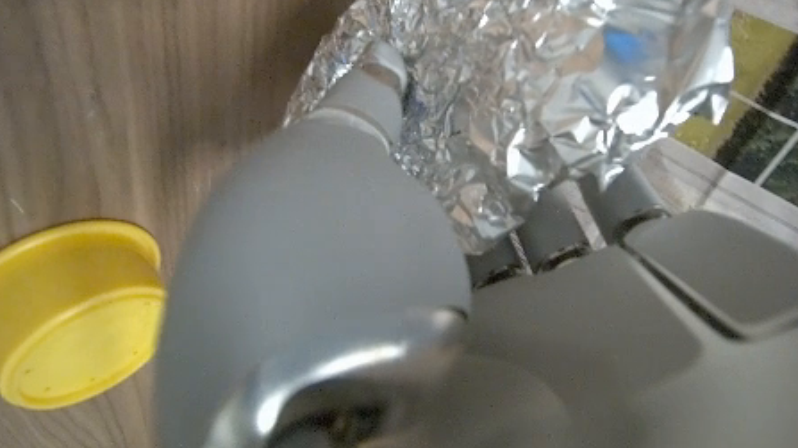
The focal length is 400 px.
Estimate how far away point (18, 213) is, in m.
0.18
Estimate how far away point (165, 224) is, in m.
0.24
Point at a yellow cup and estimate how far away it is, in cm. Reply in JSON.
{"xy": [54, 316], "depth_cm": 18.2}
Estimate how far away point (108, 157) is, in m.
0.20
